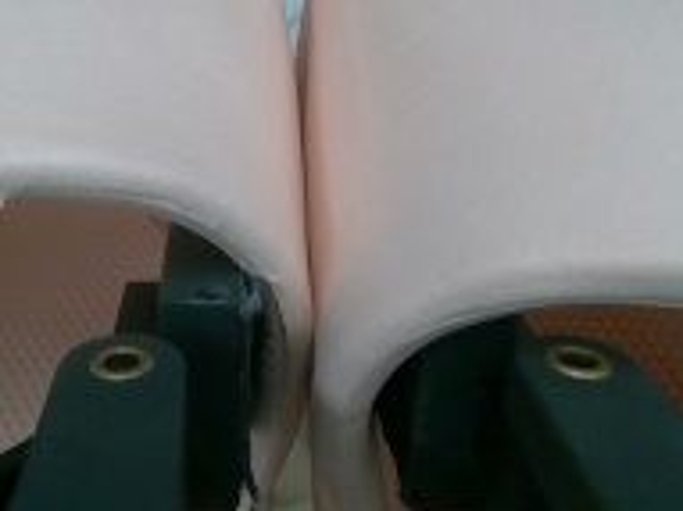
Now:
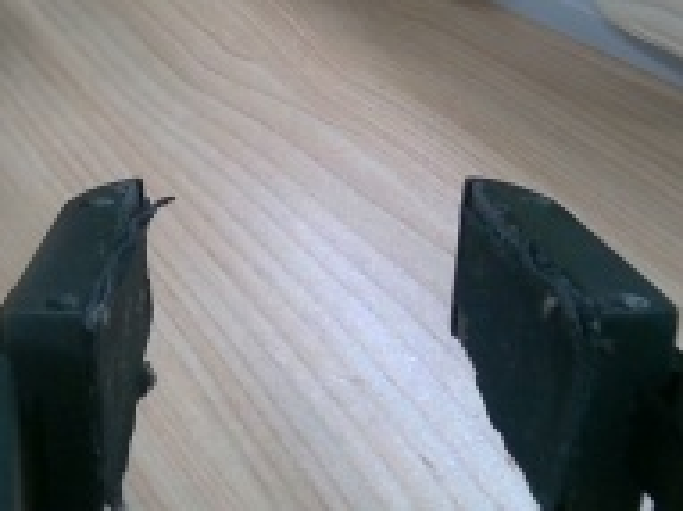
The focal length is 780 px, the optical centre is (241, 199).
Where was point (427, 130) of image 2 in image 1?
out of view
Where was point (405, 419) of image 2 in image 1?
out of view
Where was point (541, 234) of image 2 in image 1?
on the gripper
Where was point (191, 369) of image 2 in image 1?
out of view
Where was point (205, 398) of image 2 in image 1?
out of view
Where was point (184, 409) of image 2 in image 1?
out of view
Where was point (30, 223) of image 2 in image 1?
out of view
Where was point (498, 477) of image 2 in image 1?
out of view
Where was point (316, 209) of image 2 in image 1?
out of view
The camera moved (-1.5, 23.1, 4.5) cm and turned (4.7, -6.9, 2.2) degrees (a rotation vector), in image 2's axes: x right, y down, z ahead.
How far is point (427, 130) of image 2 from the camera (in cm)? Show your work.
In image 1: out of view, so can't triangulate
Depth by eye: about 23.1 cm
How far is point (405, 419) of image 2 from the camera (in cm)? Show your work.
In image 1: out of view, so can't triangulate
Depth by eye: about 18.1 cm
